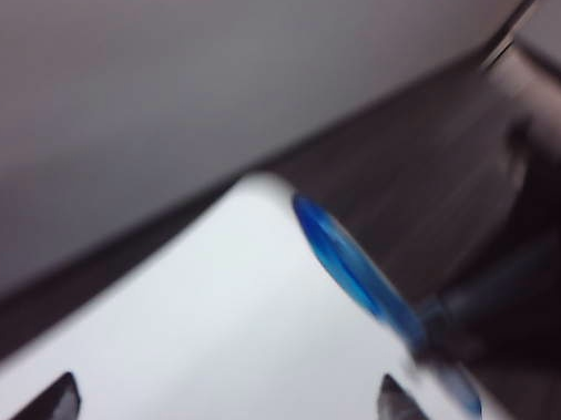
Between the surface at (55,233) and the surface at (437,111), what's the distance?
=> 1.9 meters
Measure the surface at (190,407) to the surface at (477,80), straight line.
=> 2.8 meters
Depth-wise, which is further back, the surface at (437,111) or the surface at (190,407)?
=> The surface at (437,111)
